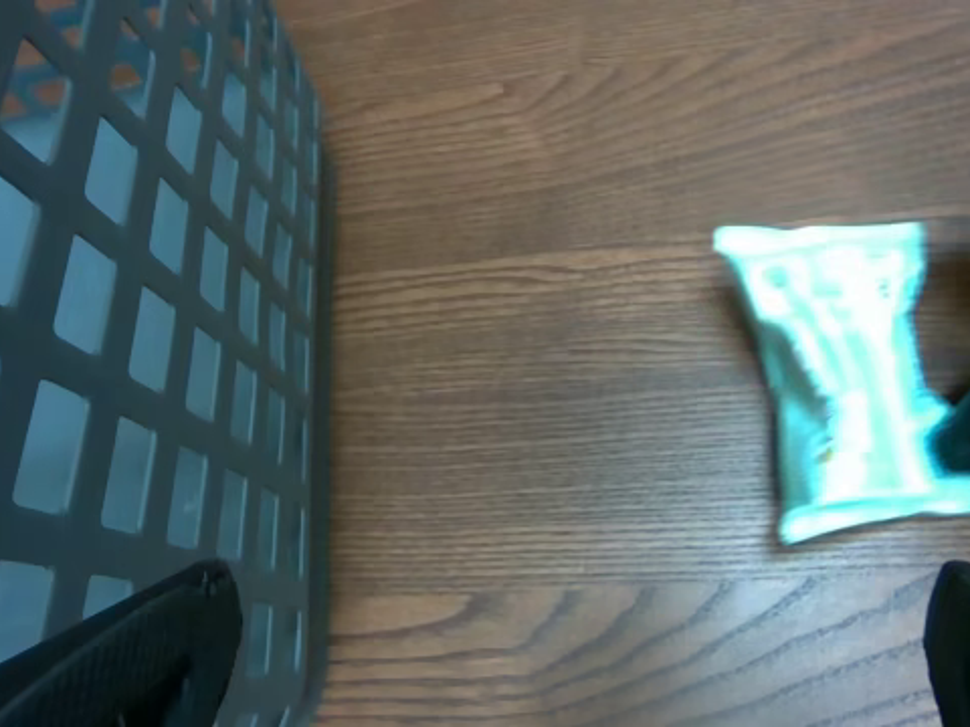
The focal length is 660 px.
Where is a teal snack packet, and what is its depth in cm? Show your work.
Location: (831, 279)
Edges: (822, 227), (889, 517)
Apparent size = sqrt((889 - 822)**2 + (517 - 227)**2) = 298 px
Physical size ~ 12.2 cm
Distance from the camera = focal length * physical size / apparent size = 660 * 12.2 / 298 = 27.0 cm
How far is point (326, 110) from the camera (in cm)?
39.5
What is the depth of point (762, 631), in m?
0.248
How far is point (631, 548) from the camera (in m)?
0.267
